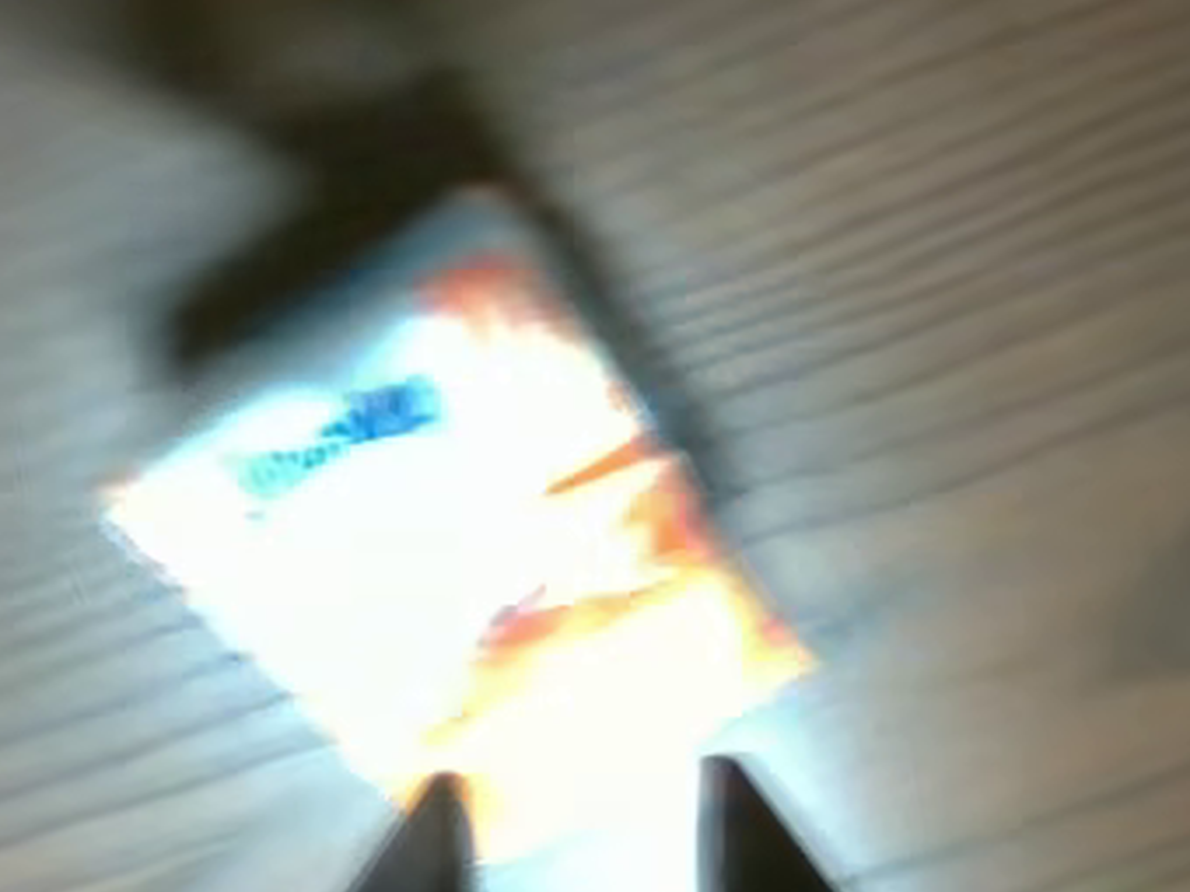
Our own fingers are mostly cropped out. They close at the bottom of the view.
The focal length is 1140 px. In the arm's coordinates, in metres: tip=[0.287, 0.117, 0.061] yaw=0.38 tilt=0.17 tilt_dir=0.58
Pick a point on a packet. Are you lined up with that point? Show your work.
Packet: at (414, 508)
Going straight down, the gripper lands at: (503, 597)
Offset right in the picture ≈ -0.010 m
Offset up in the picture ≈ 0.013 m
Picture right, in the arm's axes = (cos(yaw), sin(yaw)) = (cos(0.38), sin(0.38)) = (0.929, 0.371)
Picture up, in the arm's axes = (-sin(yaw), cos(yaw)) = (-0.371, 0.929)
Move = offset right × picture right + offset up × picture up = -0.010 × (0.929, 0.371) + 0.013 × (-0.371, 0.929) = (-0.014, 0.008) m
New position = tip + move = (0.287, 0.117) + (-0.014, 0.008) = (0.273, 0.125) m
Distance to move = √((-0.014)² + 0.008²) = 0.016 m
Lined up (within 0.02 m)? 0.016 < 0.02, so yes
